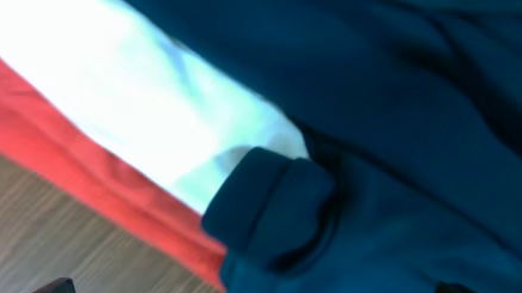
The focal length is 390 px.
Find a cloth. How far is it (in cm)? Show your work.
Pixel: (143, 96)
Endpoints: (55, 106), (126, 6)
Span in pixels = sqrt((126 - 55)^2 + (106 - 6)^2) = 123 px
Physical span: about 5.4 cm
Distance = focal length * physical span / span in pixels = 390 * 5.4 / 123 = 17.1 cm
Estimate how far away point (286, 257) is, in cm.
15.4
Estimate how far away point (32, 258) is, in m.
0.194
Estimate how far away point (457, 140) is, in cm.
17.8
